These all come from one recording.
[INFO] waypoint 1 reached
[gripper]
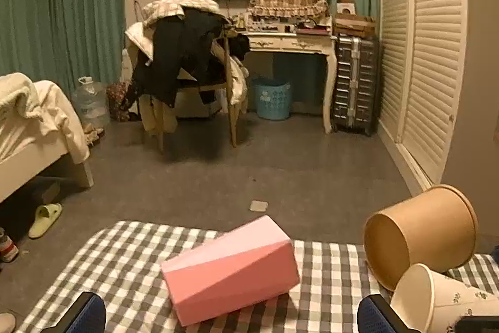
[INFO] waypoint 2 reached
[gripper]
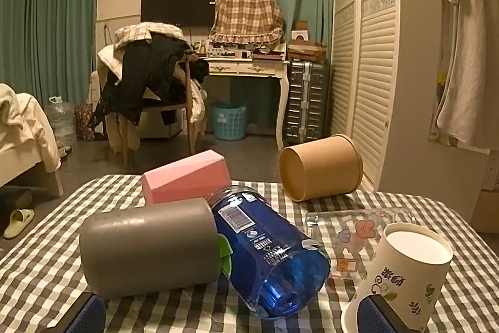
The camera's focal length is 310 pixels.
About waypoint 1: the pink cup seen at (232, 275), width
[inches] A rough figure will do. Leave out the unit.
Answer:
2
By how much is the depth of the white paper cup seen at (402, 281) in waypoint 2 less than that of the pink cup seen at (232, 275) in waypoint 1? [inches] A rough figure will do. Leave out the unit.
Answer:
2
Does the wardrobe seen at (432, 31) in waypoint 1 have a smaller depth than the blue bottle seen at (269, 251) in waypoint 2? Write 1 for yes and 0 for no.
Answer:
0
